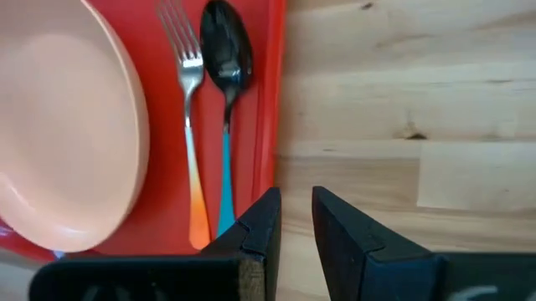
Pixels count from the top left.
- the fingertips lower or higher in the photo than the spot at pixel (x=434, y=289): Higher
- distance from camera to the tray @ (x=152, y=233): 27.0 cm
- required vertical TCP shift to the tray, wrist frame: 11.7 cm down
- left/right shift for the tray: 13.1 cm left
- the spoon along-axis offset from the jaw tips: 11.8 cm
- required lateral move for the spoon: Left
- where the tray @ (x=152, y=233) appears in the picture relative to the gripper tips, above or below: Below
